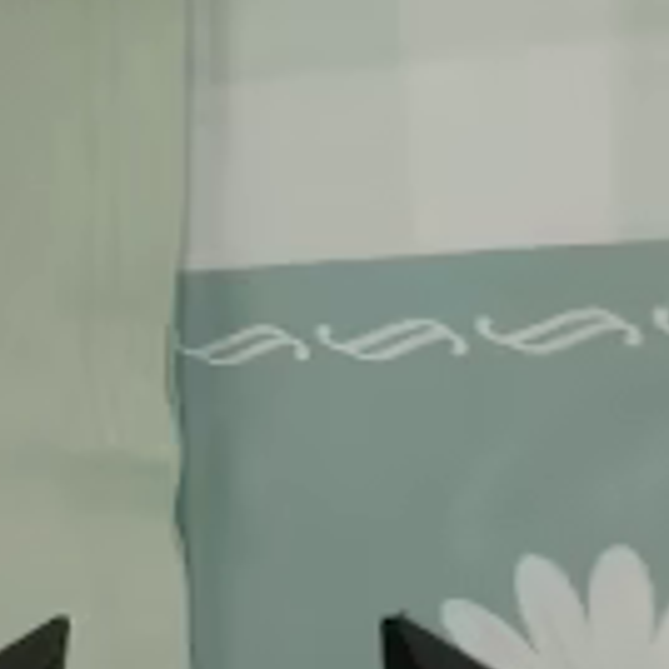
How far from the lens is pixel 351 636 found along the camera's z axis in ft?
1.004

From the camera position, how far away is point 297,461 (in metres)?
0.290

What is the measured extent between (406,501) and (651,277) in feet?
0.262

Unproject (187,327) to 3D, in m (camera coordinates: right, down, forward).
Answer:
(-0.036, -0.002, 0.282)

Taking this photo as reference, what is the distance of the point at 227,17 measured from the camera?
9.91 inches

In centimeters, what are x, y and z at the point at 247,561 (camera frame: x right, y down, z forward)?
(-2.3, 6.1, 30.4)

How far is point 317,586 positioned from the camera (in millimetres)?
303

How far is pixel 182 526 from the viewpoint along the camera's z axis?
11.97 inches

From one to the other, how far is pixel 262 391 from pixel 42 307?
2.37 inches

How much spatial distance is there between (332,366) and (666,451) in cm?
7.9

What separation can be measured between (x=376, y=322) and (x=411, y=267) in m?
0.016

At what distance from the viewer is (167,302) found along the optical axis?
0.920 feet

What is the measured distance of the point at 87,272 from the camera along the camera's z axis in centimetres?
28.1

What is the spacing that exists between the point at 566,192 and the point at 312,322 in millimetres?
65

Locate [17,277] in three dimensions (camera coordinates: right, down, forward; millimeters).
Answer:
(-80, -15, 285)

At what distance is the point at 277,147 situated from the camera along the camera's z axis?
0.261 m

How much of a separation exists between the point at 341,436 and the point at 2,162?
10.7 cm

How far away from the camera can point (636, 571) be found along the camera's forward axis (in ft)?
0.931
